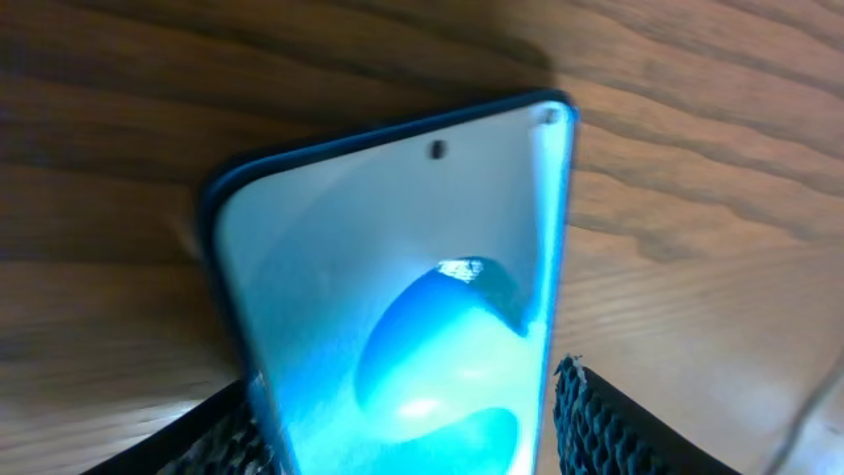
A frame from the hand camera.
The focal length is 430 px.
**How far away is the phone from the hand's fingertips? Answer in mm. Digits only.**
41

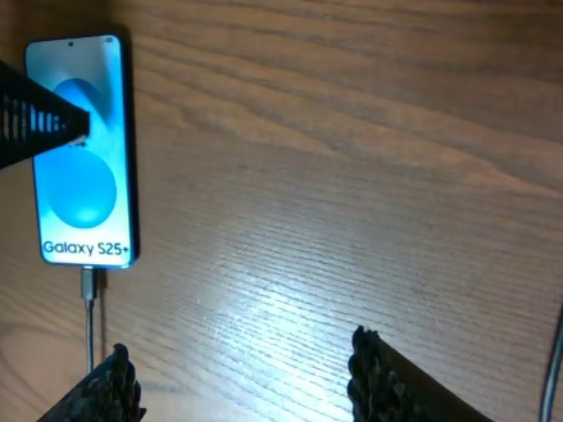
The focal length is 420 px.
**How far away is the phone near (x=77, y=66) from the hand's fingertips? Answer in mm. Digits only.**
252

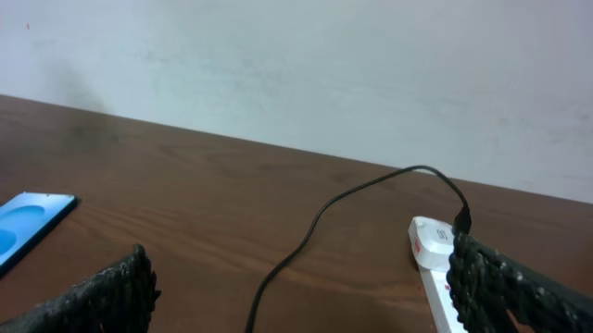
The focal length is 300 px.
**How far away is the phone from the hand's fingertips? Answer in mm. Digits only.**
415

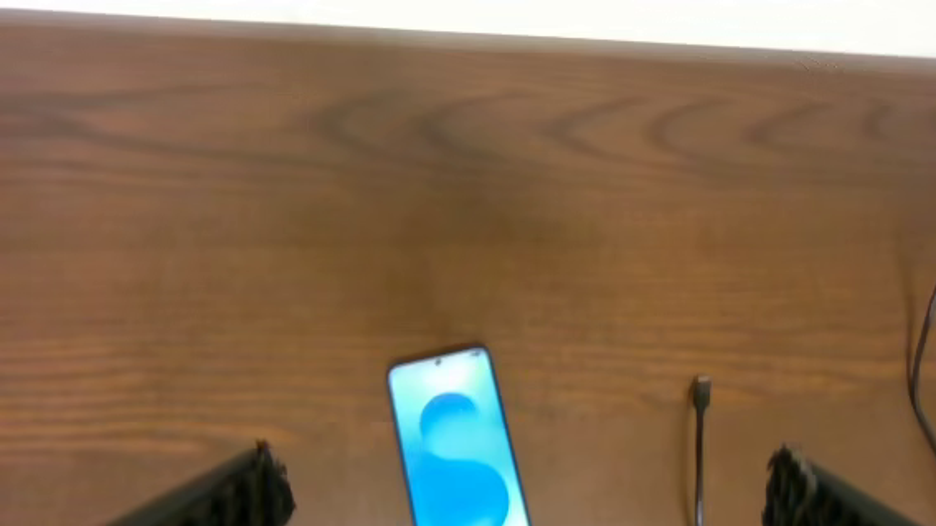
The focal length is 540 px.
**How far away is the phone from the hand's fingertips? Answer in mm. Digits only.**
285

